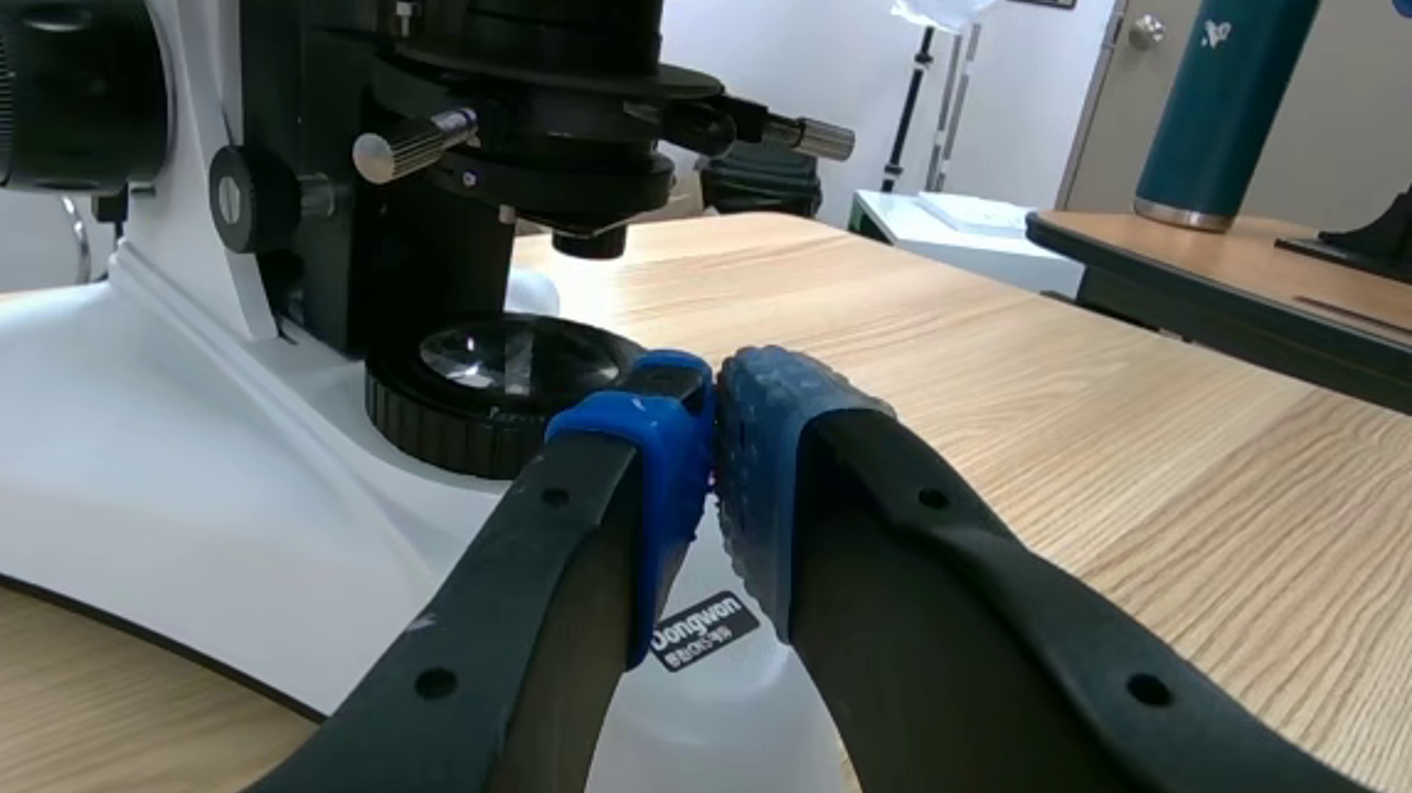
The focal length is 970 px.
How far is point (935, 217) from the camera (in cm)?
193.0
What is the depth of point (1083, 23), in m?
2.698
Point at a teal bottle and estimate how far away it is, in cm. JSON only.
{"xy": [1260, 6], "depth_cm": 86.9}
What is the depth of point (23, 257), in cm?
121.5
